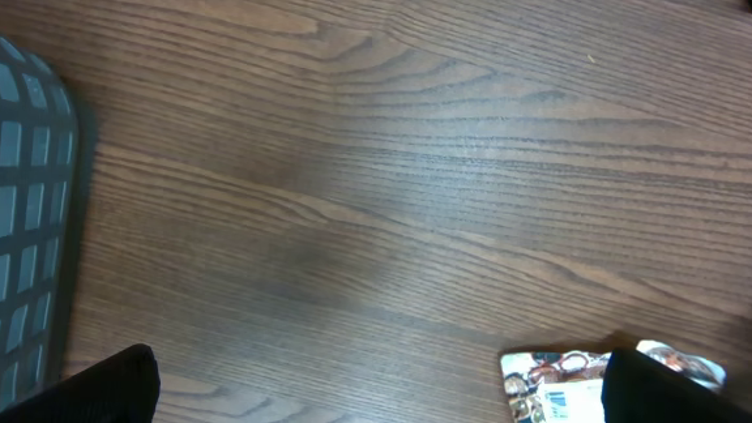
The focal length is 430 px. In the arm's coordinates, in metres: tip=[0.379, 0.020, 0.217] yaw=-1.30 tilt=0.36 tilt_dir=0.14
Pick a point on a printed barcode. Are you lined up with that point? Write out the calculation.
Printed barcode: at (556, 397)
Going straight down, the gripper lands at: (358, 236)
Offset right in the picture ≈ 0.161 m
Offset up in the picture ≈ -0.131 m
Picture right, in the arm's axes = (cos(yaw), sin(yaw)) = (cos(-1.30), sin(-1.30)) = (0.267, -0.964)
Picture up, in the arm's axes = (-sin(yaw), cos(yaw)) = (0.964, 0.267)
Move = offset right × picture right + offset up × picture up = 0.161 × (0.267, -0.964) + (-0.131) × (0.964, 0.267) = (-0.083, -0.190) m
Goal = tip + move = (0.379, 0.020) + (-0.083, -0.190) = (0.296, -0.170) m
Length of the move = √((-0.083)² + (-0.190)²) = 0.207 m
Lined up (within 0.02 m)? 0.207 ≥ 0.02, so no
